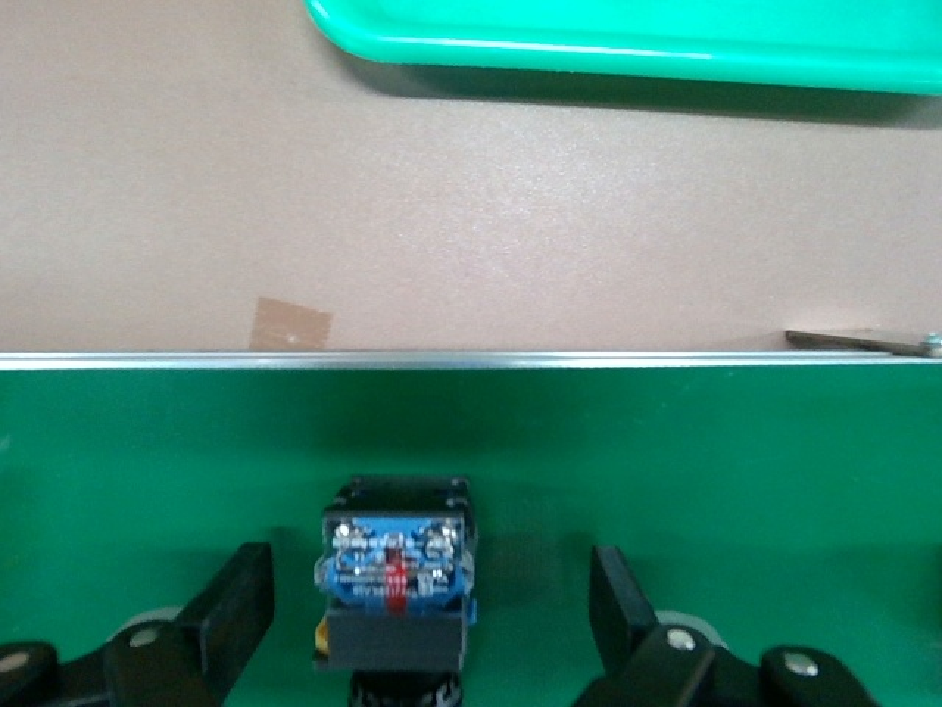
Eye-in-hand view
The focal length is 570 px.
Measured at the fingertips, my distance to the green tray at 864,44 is 228 mm.
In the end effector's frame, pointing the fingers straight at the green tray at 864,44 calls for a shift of 149 mm to the right and 164 mm up.
